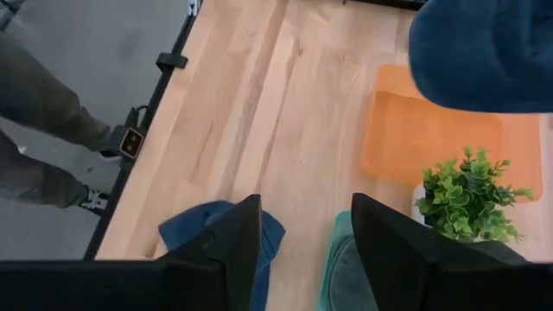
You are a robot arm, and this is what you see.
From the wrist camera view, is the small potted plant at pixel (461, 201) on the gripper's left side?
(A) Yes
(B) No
(B)
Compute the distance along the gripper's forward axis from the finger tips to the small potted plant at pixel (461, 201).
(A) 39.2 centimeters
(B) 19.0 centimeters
(B)
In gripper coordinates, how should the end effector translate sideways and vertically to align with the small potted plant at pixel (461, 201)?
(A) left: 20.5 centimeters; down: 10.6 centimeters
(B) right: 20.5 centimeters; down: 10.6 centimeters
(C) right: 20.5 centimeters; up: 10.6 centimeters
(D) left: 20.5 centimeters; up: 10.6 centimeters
(B)
